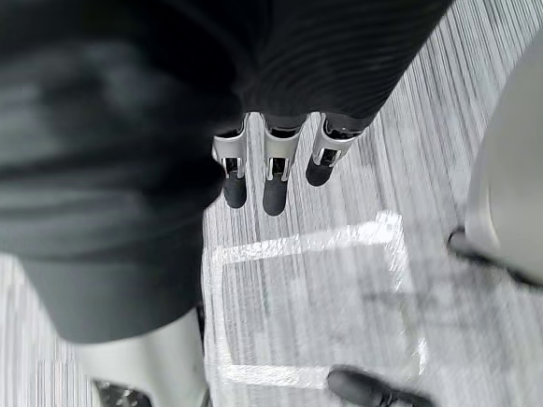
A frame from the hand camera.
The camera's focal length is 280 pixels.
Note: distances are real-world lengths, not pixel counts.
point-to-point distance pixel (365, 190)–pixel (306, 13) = 0.59 metres.
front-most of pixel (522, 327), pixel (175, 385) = Pixel (175, 385).
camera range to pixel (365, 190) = 0.61 metres.
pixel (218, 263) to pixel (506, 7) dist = 0.80 metres.
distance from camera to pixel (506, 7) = 0.58 metres.
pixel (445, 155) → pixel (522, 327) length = 0.33 metres.
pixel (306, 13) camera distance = 0.05 metres.
